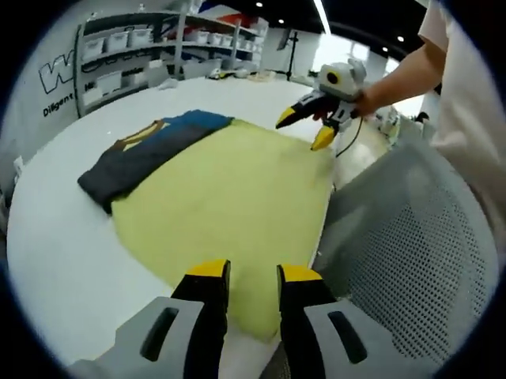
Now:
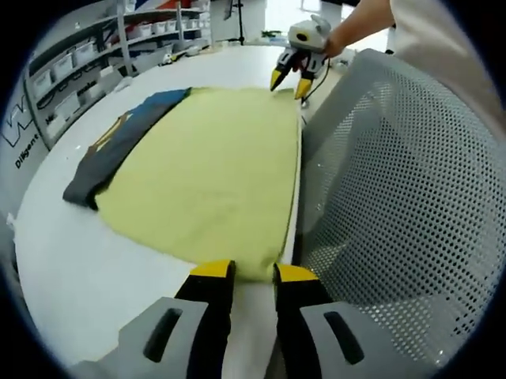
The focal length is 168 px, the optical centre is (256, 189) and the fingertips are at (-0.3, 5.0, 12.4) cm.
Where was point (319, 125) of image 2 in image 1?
[349, 198]
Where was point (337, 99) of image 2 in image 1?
[374, 179]
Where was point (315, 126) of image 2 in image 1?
[344, 198]
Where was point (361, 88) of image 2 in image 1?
[399, 173]
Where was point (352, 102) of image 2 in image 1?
[387, 185]
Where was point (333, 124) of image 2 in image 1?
[363, 202]
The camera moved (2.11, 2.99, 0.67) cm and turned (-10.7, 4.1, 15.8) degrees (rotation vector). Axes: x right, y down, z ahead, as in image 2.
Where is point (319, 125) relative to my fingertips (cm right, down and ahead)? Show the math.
Same point in image 1: (349, 198)
Lens distortion: too large to triangulate
Depth by eye ≈ 21.1 cm
Right of the camera ≈ 8.9 cm
Down from the camera ≈ -9.0 cm
From the fingertips = (right, down, depth) - fingertips = (8.9, -9.0, 21.1) - (-0.3, 5.0, 12.4) = (9.2, -14.0, 8.7) cm
If I closed now, would that point be between the fingertips? no
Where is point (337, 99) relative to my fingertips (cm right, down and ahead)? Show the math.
Same point in image 1: (374, 179)
Lens distortion: too large to triangulate
Depth by eye ≈ 18.1 cm
Right of the camera ≈ 10.9 cm
Down from the camera ≈ -12.0 cm
From the fingertips = (right, down, depth) - fingertips = (10.9, -12.0, 18.1) - (-0.3, 5.0, 12.4) = (11.2, -17.0, 5.7) cm
If I closed now, would that point be between the fingertips? no
